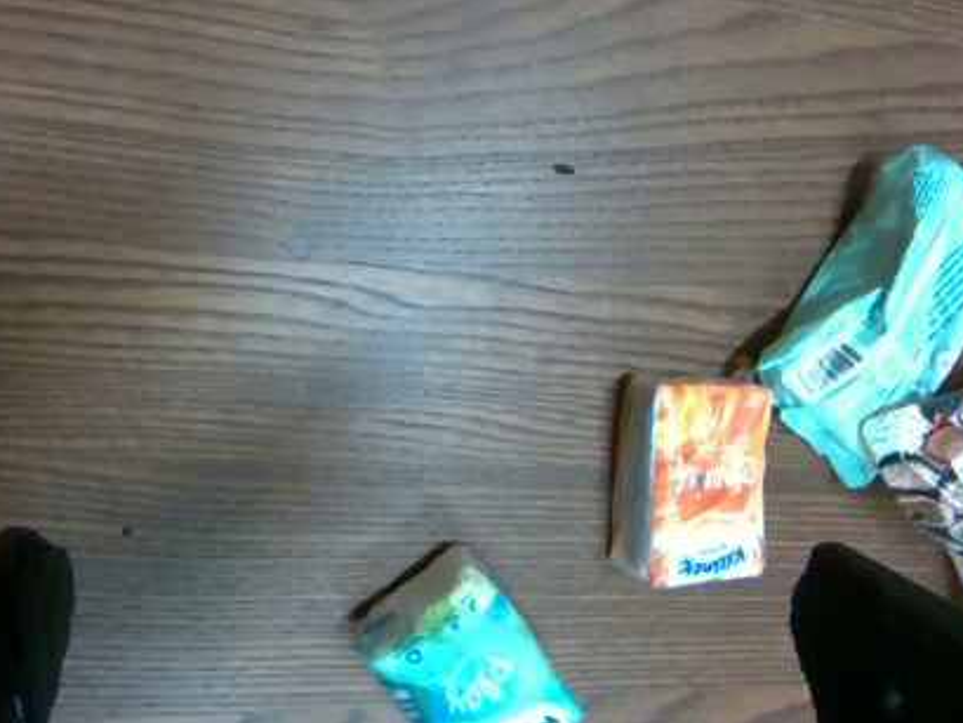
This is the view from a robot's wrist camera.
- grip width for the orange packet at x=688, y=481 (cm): 5.4
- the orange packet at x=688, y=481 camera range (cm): 27.8
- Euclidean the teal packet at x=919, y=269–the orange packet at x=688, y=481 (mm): 123
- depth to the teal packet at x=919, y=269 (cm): 29.3
